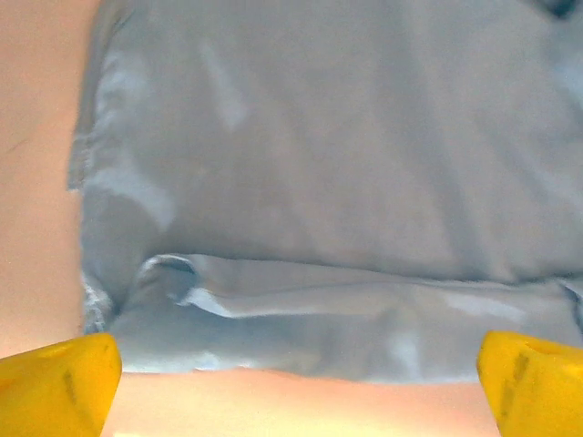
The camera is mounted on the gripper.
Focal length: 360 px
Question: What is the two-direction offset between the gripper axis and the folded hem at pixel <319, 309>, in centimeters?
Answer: 1.6 cm right / 9.3 cm down

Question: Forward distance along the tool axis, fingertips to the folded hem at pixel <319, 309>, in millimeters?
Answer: 126 mm

